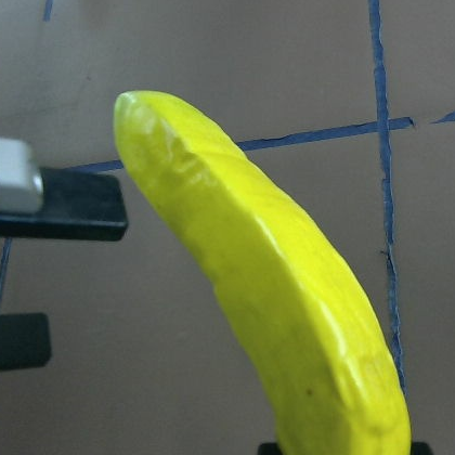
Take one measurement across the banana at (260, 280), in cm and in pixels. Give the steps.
True size ≈ 3.3 cm
Endpoints: (219, 303), (328, 243)
Size in pixels = sqrt((328 - 219)^2 + (303 - 243)^2) = 124 px
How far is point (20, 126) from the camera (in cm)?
57.1
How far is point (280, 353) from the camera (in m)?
0.124
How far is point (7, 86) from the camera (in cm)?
59.9
